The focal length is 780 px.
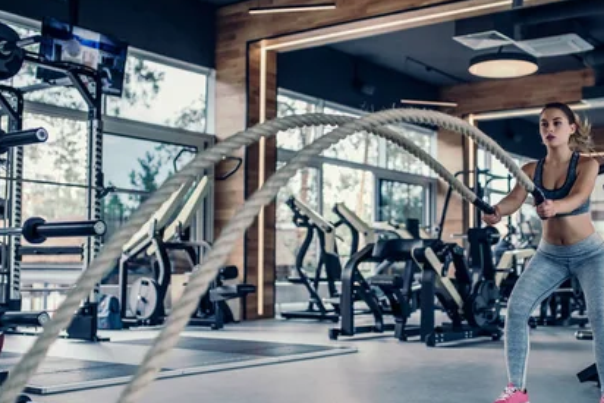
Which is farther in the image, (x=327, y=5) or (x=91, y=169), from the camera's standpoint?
(x=327, y=5)

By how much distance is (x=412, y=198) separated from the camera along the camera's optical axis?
1299cm

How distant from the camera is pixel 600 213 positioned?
1625 centimetres

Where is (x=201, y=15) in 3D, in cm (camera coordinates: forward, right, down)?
(938, -117, -218)

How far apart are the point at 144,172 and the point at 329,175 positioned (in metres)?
3.11

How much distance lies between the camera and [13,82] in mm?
7288

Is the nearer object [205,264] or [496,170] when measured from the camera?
[205,264]

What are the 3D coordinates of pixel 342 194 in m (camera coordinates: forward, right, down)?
(11.32, 0.58, -0.10)

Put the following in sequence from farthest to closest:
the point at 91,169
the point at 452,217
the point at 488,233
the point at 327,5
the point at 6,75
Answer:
the point at 452,217 → the point at 327,5 → the point at 488,233 → the point at 91,169 → the point at 6,75

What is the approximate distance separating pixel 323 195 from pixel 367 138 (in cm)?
150

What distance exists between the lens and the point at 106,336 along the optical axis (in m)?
6.66

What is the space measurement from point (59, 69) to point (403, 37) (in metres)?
5.95

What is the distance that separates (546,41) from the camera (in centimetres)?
873

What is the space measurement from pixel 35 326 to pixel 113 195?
6282 millimetres

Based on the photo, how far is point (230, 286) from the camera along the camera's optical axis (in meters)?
8.02

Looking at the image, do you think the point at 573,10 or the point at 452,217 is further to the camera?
the point at 452,217

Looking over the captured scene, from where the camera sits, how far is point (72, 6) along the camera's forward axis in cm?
676

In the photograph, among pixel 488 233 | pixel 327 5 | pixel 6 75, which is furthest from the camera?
pixel 327 5

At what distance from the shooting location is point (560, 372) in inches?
175

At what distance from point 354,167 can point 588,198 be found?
27.7ft

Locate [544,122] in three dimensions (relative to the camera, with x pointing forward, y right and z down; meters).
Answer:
(3.15, 0.99, -0.32)

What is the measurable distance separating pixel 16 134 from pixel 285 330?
5346 millimetres

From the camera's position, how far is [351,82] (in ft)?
37.4
